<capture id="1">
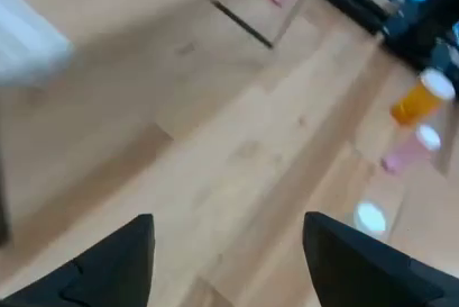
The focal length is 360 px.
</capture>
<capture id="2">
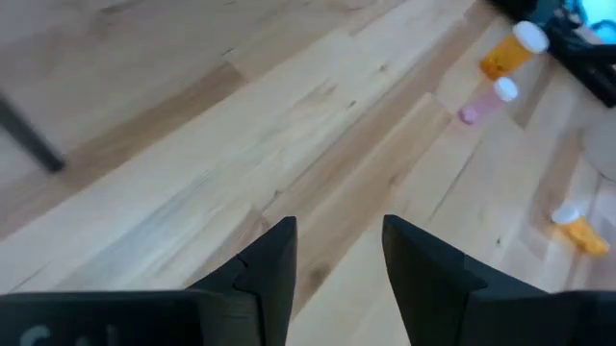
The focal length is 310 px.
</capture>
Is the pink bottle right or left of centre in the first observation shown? Right
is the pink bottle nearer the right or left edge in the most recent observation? Right
